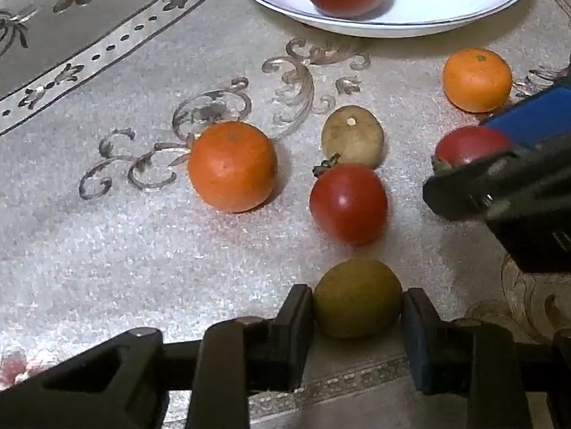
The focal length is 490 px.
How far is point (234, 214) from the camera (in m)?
0.186
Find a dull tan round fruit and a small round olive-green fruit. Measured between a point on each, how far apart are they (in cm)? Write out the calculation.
Dull tan round fruit: at (351, 137), depth ~ 18.3 cm
Small round olive-green fruit: at (357, 297), depth ~ 13.9 cm
Gap across the image ~ 5.0 cm
Depth gap = 18.3 - 13.9 = 4.4 cm
Total distance = sqrt(gap across the image**2 + depth gap**2) = sqrt(5.0**2 + 4.4**2) = 6.7 cm
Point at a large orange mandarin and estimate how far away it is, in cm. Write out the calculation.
Position in the image: (233, 166)
Opposite edges: (232, 120), (232, 213)
Apparent size = 213 - 120 = 93 px
True size ~ 3.5 cm
Distance from the camera = focal length * true size / apparent size = 490 * 3.5 / 93 = 18.4 cm
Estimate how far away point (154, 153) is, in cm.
20.2
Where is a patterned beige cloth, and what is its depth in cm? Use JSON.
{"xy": [25, 241], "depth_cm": 17.4}
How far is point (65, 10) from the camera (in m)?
0.266
